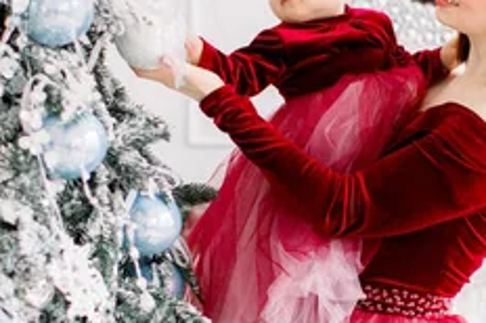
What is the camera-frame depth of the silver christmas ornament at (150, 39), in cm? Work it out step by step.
Opposite edges: (115, 41), (186, 41)
Actual span across the view ≈ 8.4 cm
Span in the image = 186 - 115 = 71 px
Focal length ≈ 1280 px
Distance = focal length × actual span / span in the image = 1280 × 8.4 / 71 = 151.4 cm
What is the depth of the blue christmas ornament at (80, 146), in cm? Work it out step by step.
Opposite edges: (78, 114), (78, 180)
Actual span across the view ≈ 7.1 cm
Span in the image = 180 - 114 = 66 px
Distance = focal length × actual span / span in the image = 1280 × 7.1 / 66 = 137.7 cm
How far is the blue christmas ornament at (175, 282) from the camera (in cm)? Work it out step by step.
Opposite edges: (172, 262), (176, 298)
Actual span across the view ≈ 4.5 cm
Span in the image = √((176 - 172)² + (298 - 262)²) = 36 px
Distance = focal length × actual span / span in the image = 1280 × 4.5 / 36 = 160.0 cm
